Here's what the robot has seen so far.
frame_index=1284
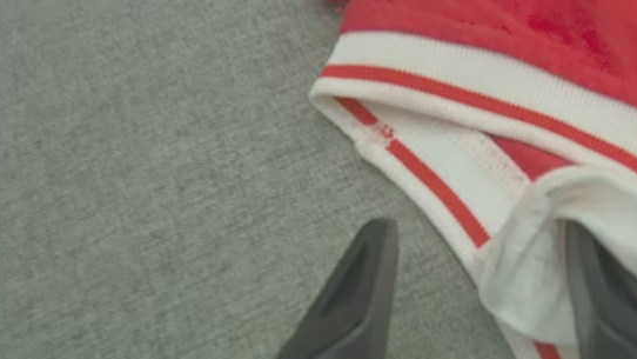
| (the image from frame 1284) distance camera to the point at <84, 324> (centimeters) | 13.5 |
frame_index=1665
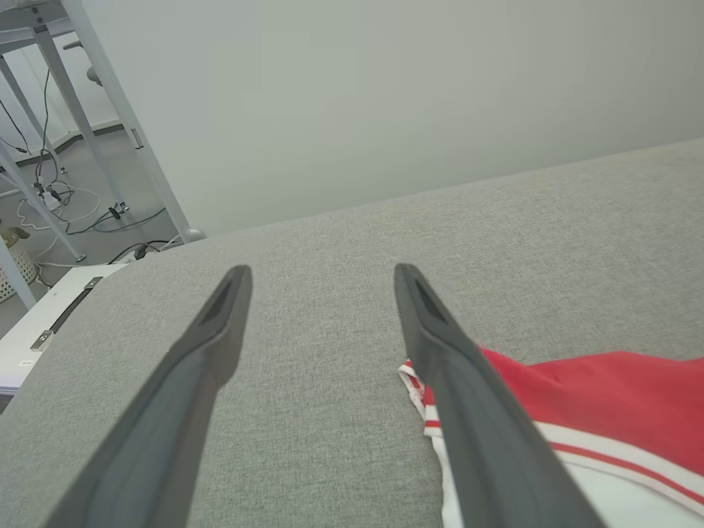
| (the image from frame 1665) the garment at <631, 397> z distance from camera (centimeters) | 19.9 |
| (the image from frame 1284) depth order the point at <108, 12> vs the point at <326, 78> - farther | point at <108, 12> |
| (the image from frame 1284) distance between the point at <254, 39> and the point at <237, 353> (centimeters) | 8.5 |
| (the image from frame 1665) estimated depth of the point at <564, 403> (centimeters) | 20.0 |
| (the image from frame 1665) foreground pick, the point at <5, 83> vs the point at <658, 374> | point at <658, 374> |
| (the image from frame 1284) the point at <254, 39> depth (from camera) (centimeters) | 16.5 |
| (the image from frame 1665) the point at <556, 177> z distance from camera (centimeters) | 42.4 |
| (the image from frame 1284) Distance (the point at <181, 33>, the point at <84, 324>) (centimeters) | 8.2 |
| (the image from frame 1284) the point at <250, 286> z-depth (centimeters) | 12.7 |
